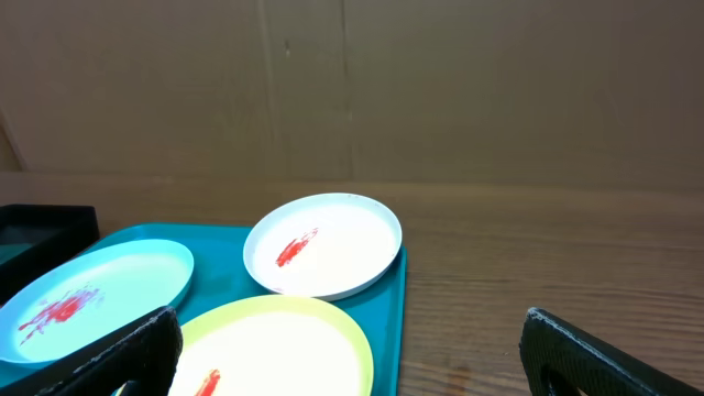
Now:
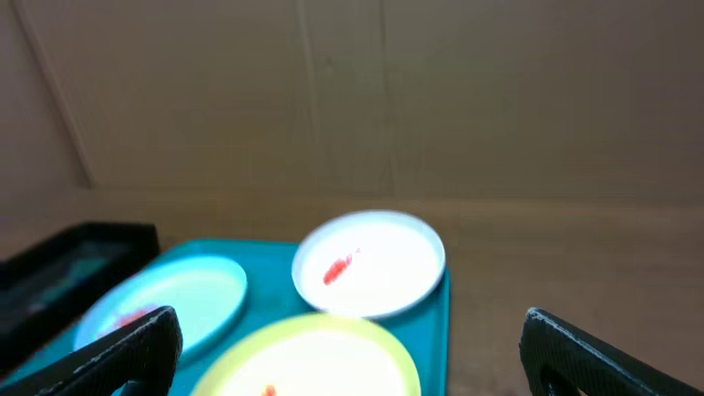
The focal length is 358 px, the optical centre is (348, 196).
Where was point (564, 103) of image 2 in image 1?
[518, 88]
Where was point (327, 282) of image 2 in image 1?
[280, 263]
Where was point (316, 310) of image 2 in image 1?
[269, 292]
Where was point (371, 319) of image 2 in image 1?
[326, 299]
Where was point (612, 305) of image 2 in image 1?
[559, 279]
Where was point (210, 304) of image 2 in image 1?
[153, 288]
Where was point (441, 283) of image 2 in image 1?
[398, 261]
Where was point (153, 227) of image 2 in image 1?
[91, 211]
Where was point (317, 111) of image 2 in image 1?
[274, 91]
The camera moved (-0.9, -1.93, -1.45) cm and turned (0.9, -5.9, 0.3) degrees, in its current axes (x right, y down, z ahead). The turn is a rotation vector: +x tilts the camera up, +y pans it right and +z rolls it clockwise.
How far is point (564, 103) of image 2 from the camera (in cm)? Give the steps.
Match in image 1: (518, 88)
Lens distortion: small
With the camera's turn undone = (518, 88) rotated by (-0.9, 5.9, -0.3) degrees = (564, 87)
Shift in y = 87 - 103 = -16 px
Pixels from centre = 87 - 196 = -109 px
Depth = (focal length * move down - pixels from centre * move ahead) / shift = (358 * (-1.93) - (-109) * (-1.45)) / (-16) = (-690.94 - 158.05) / (-16) = -848.99 / (-16) = 53.1 cm
